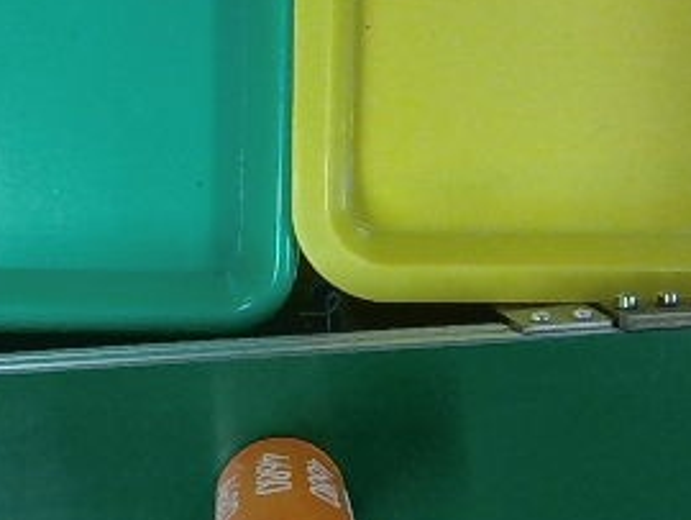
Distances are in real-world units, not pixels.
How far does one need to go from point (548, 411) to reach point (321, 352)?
8.3 cm

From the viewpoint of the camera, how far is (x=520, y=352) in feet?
1.373

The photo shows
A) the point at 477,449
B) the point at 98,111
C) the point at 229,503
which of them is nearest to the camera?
the point at 229,503

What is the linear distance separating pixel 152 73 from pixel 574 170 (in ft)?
0.561

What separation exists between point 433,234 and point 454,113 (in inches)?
1.89

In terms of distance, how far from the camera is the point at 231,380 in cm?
40.9

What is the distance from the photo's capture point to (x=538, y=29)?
47.1 cm

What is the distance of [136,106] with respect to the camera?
46.0cm

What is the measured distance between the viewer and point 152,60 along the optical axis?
458 millimetres

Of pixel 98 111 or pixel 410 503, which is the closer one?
pixel 410 503

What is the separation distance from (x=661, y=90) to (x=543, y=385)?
0.137m

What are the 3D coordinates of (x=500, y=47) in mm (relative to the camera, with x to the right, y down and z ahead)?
(60, -83, 470)

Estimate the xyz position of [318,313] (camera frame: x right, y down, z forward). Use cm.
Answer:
(-1.1, 2.2, 47.6)

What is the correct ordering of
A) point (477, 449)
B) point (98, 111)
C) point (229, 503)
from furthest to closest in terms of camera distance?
point (98, 111) > point (477, 449) > point (229, 503)

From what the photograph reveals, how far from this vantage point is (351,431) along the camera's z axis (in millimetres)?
416

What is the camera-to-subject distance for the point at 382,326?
478 mm

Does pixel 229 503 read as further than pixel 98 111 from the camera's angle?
No

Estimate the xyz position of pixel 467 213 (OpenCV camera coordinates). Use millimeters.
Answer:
(48, -18, 477)

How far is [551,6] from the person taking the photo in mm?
470

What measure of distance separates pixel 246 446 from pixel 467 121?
15.7 cm

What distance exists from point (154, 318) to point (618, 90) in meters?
0.203

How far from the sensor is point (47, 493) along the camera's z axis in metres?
0.409
